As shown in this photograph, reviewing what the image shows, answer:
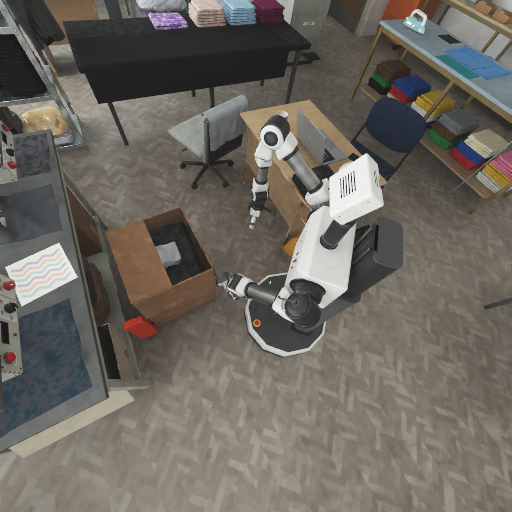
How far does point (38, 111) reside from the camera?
7.435 ft

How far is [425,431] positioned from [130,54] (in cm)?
361.9

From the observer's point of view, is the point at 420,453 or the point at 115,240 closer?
the point at 115,240

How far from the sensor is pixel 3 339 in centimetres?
66.6

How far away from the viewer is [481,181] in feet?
8.501

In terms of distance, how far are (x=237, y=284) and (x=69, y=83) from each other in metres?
3.630

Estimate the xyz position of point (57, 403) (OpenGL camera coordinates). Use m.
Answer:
(-0.643, -0.478, -0.769)

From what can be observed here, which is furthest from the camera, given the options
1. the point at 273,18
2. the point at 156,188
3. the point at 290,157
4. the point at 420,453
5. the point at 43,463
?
the point at 273,18

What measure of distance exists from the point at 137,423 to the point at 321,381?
1209mm

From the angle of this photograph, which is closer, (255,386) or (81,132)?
(255,386)

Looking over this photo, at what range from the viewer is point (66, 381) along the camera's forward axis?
2.623 ft

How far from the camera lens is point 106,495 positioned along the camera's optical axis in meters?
1.284

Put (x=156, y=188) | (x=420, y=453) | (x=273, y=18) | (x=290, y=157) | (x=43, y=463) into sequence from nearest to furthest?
1. (x=290, y=157)
2. (x=43, y=463)
3. (x=420, y=453)
4. (x=156, y=188)
5. (x=273, y=18)

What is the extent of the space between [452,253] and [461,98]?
331.0 cm

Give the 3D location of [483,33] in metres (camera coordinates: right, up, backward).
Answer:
(3.685, 3.604, -3.847)

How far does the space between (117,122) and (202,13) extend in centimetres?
132.2

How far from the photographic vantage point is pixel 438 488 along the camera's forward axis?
146.3 centimetres

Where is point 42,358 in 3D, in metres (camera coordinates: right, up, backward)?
(-0.735, -0.353, -0.818)

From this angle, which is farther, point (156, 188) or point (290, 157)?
point (156, 188)

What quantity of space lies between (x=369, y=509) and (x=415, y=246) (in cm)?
204.5

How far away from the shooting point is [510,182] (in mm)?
2249

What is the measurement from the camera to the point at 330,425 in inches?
61.12

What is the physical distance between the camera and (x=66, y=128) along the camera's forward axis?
2.268 meters
